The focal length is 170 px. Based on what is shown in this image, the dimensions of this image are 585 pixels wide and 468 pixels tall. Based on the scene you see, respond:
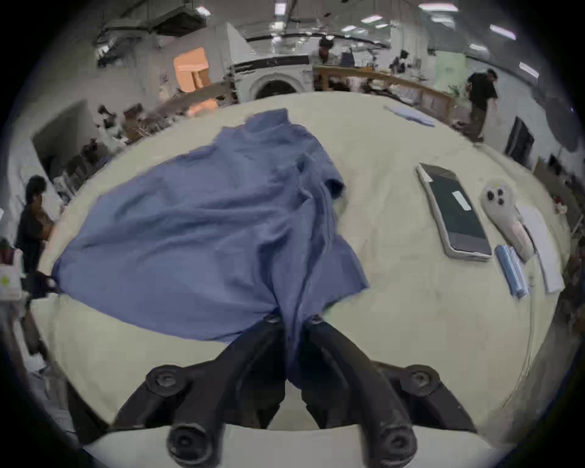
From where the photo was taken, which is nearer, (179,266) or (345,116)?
(179,266)

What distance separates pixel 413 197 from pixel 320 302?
0.575 feet

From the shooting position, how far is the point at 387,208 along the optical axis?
0.582ft

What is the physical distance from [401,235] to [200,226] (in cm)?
25.4

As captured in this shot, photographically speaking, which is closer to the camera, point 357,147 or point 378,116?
point 357,147

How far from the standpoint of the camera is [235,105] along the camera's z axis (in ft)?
2.28

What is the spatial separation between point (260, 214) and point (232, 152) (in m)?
0.20

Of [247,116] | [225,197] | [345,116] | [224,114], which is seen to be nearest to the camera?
[225,197]

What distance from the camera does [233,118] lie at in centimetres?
48.3

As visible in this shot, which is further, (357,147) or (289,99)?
(289,99)

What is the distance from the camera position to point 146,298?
17.2cm

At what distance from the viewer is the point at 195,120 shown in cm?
62.8

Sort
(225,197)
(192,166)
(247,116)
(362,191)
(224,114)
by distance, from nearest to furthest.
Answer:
1. (362,191)
2. (225,197)
3. (192,166)
4. (247,116)
5. (224,114)

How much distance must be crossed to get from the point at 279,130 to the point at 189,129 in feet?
1.44

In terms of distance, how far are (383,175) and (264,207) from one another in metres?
0.18

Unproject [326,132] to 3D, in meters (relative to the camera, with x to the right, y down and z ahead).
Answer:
(0.071, -0.211, 0.317)

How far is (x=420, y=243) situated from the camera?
0.15 metres

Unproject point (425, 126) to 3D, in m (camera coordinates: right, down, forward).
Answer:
(0.462, -0.373, 0.406)

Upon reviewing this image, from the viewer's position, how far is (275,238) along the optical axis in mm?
197

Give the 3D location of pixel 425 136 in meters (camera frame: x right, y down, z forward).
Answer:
(0.370, -0.271, 0.338)

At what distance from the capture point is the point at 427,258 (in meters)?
0.14

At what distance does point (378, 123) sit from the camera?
0.38 m

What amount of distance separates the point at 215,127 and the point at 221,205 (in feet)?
1.24
